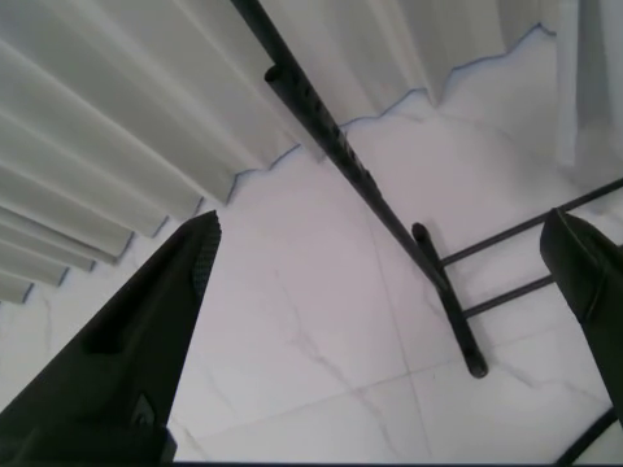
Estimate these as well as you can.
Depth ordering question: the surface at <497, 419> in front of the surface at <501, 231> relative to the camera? Yes
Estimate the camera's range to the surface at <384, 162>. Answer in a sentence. From the viewpoint of this photo, the surface at <384, 162> is 127 centimeters away.
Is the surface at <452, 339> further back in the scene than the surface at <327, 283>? No
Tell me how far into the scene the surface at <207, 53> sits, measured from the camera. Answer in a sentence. The distance from the camera to the surface at <207, 53> is 110 centimeters.
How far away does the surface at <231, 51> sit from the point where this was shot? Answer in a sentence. Measured from the camera, the surface at <231, 51> is 108 centimeters away.
